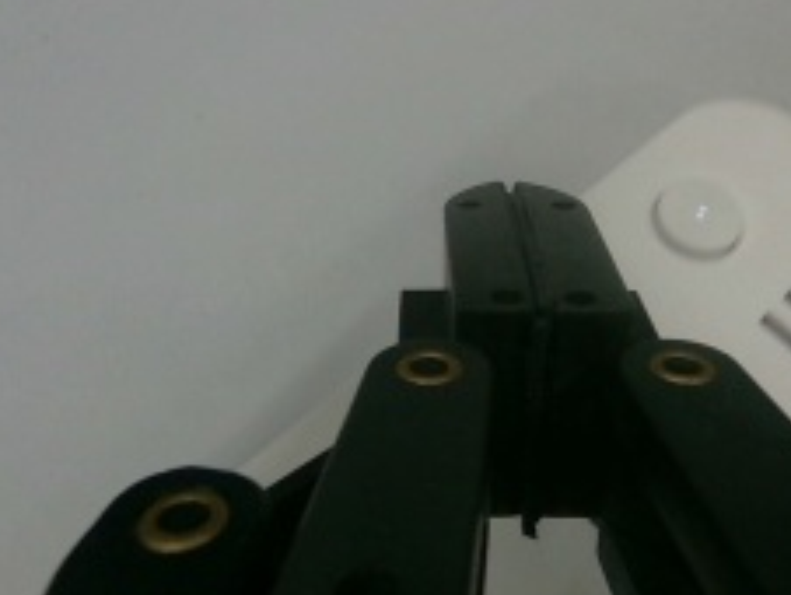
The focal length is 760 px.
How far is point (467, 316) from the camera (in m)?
0.086
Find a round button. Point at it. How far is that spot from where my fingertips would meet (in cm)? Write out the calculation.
Where the fingertips would meet: at (488, 254), depth: about 10.8 cm
Round button: at (698, 215), depth: about 12.8 cm
Ahead = object depth - fingertip depth = 12.8 - 10.8 = 2.0 cm
Right of the fingertips: about 3.6 cm
Down from the fingertips: about -0.8 cm
Total distance = sqrt(ahead^2 + right^2 + down^2) = sqrt(2.0^2 + 3.6^2 + (-0.8)^2) = 4.2 cm
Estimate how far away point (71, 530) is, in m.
0.133
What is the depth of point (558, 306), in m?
0.085
